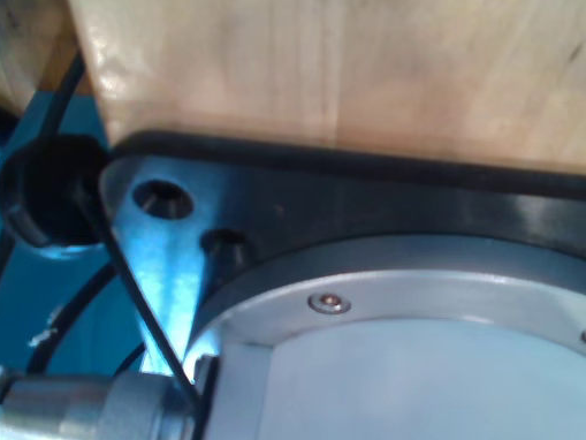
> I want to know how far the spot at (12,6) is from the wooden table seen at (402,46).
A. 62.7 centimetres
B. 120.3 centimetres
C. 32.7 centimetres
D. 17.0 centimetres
B
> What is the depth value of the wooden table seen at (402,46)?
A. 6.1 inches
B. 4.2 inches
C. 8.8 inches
B
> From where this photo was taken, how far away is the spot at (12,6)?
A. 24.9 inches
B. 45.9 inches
B
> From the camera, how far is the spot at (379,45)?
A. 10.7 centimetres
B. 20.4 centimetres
A
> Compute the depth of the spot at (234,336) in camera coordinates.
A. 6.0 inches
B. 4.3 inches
A
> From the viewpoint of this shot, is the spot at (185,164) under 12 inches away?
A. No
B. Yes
B
